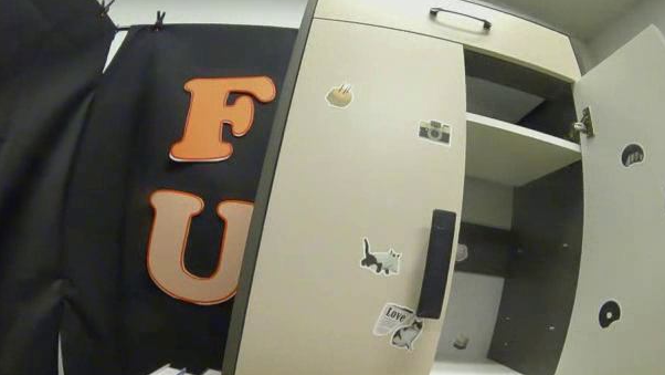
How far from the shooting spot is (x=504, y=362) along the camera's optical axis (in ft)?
1.944

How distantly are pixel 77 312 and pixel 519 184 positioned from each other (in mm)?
1164

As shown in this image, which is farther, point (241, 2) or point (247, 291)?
point (241, 2)

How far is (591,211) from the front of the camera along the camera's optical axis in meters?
0.453

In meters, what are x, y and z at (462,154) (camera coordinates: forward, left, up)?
(0.462, -0.178, 0.054)

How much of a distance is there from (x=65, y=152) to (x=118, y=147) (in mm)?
164

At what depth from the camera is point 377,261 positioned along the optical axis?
1.364 ft

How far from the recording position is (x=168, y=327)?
2.793 feet

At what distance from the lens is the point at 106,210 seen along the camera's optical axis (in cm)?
81.3

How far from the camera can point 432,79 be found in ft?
1.626

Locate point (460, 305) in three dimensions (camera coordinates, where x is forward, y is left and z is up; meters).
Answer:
(0.717, -0.293, -0.292)

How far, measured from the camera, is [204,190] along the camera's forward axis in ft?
3.001

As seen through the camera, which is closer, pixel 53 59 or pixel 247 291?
pixel 247 291

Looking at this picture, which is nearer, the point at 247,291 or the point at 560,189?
the point at 247,291

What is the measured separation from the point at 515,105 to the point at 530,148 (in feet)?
0.648

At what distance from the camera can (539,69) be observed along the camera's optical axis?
523mm

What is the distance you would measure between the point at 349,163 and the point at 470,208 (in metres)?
0.441

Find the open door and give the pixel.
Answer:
(650, 247)
